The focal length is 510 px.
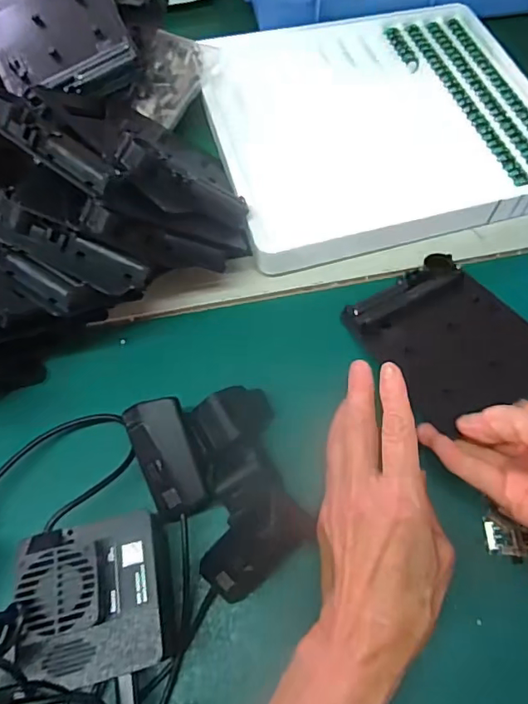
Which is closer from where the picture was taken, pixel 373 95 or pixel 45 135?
pixel 45 135

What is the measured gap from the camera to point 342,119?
497 millimetres

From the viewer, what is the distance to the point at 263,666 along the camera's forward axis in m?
0.317

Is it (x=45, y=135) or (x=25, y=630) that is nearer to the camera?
(x=25, y=630)

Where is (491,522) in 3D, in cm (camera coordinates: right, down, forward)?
(15.0, 10.7, 32.8)

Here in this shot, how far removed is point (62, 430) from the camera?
0.367m

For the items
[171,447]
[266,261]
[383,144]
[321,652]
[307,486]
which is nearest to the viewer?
[321,652]

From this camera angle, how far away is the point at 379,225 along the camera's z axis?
406 millimetres

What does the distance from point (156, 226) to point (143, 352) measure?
0.106 meters

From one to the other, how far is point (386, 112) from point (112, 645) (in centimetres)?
48.9

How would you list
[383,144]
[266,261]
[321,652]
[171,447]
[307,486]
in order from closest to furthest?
[321,652], [171,447], [307,486], [266,261], [383,144]

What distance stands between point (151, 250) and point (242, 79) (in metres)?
0.265

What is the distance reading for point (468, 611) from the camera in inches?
12.29

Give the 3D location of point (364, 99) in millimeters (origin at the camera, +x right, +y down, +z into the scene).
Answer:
(108, -268, 498)

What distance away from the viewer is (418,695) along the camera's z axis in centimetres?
29.9

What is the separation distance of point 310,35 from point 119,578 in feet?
1.740

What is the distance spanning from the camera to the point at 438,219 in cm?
41.0

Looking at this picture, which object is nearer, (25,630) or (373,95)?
(25,630)

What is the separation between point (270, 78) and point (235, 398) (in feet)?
1.144

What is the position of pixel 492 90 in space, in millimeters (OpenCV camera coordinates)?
(237, -272, 475)

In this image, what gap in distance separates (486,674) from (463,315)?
22.5 centimetres

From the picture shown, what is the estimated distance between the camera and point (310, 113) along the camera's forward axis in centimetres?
49.9

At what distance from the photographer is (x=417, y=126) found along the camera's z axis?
47.8cm
